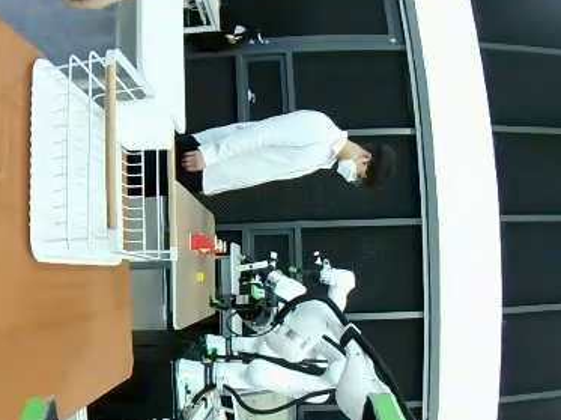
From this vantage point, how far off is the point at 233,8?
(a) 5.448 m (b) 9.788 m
(a) 5.448 m
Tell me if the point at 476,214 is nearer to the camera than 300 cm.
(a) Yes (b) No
(b) No
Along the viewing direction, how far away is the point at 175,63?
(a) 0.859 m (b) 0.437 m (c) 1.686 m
(c) 1.686 m
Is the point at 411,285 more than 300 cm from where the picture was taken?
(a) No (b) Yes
(b) Yes
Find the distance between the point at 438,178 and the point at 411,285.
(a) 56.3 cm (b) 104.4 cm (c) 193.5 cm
(b) 104.4 cm
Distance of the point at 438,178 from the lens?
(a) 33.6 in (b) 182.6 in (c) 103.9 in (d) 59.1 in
(b) 182.6 in
